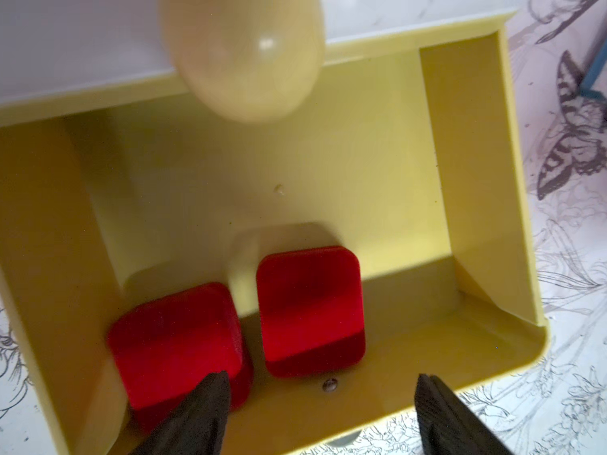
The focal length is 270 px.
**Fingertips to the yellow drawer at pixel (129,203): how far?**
127 millimeters.

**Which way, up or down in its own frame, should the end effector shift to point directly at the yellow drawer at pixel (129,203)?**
Up.

